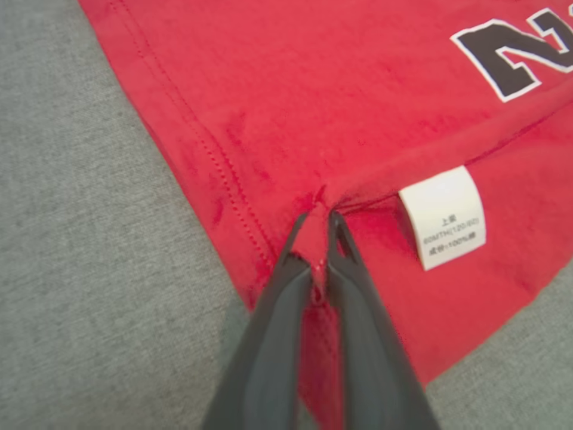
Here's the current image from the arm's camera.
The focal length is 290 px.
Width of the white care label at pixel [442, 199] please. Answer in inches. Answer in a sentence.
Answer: Measured across, the white care label at pixel [442, 199] comes to 1.0 in.
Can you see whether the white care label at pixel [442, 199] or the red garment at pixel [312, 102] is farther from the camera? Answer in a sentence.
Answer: Looking at the white care label at pixel [442, 199] and the red garment at pixel [312, 102], the one further back is the red garment.
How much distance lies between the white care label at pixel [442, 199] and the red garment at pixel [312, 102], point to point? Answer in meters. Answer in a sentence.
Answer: The white care label at pixel [442, 199] and the red garment at pixel [312, 102] sit about 0.065 m from each other.
